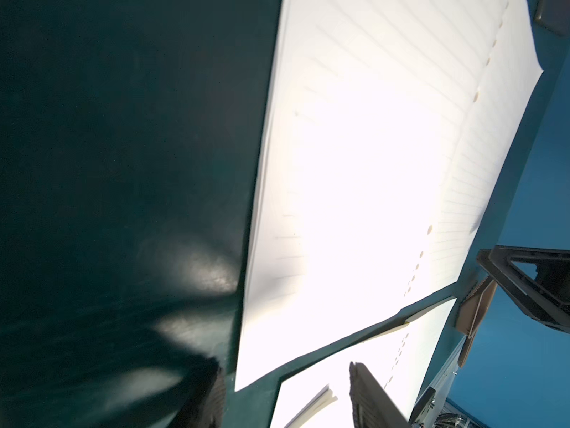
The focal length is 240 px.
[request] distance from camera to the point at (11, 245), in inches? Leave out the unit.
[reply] 1.9
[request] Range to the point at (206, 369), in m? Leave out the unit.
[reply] 0.088
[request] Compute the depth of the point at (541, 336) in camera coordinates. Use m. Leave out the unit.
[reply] 0.414
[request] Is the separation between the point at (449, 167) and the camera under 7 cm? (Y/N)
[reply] N
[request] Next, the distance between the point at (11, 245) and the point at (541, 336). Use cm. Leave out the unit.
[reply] 66.9
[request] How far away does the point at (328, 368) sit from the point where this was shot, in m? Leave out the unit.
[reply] 0.145
